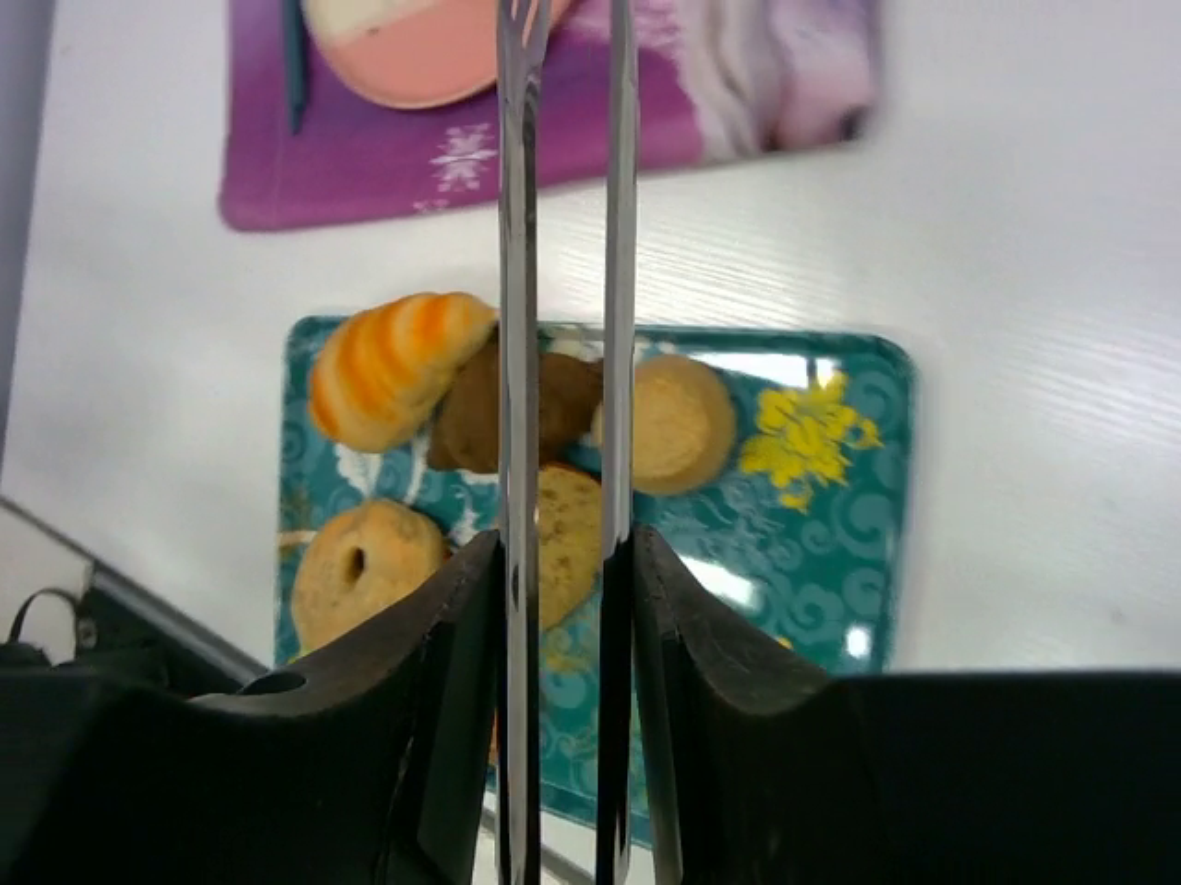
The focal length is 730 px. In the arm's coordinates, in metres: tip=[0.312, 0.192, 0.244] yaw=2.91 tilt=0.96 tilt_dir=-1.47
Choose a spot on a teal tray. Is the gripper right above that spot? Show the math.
Teal tray: pixel (794, 535)
Where the gripper would land: (783, 488)
Error right in the picture: about 0.004 m
Error up in the picture: about -0.022 m
Picture right, in the arm's axes = (cos(yaw), sin(yaw)) = (cos(2.91), sin(2.91)) = (-0.973, 0.230)
Picture up, in the arm's axes = (-sin(yaw), cos(yaw)) = (-0.230, -0.973)
Move = error right * picture right + error up * picture up = 0.004 * (-0.973, 0.230) + (-0.022) * (-0.230, -0.973) = (0.001, 0.022) m
New position = tip + move = (0.312, 0.192) + (0.001, 0.022) = (0.313, 0.214) m
Distance to move = sqrt(0.001^2 + 0.022^2) = 0.022 m
Lined up (within 0.02 m)? 0.022 >= 0.02, so no
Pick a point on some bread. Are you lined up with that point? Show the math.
Bread: pixel (379, 548)
Where the gripper would land: (783, 488)
Error right in the picture: about -0.221 m
Error up in the picture: about -0.034 m
Picture right, in the arm's axes = (cos(yaw), sin(yaw)) = (cos(2.91), sin(2.91)) = (-0.973, 0.230)
Picture up, in the arm's axes = (-sin(yaw), cos(yaw)) = (-0.230, -0.973)
Move = error right * picture right + error up * picture up = -0.221 * (-0.973, 0.230) + (-0.034) * (-0.230, -0.973) = (0.223, -0.018) m
New position = tip + move = (0.312, 0.192) + (0.223, -0.018) = (0.535, 0.174) m
Distance to move = sqrt(0.223^2 + (-0.018)^2) = 0.224 m
Lined up (within 0.02 m)? 0.224 >= 0.02, so no
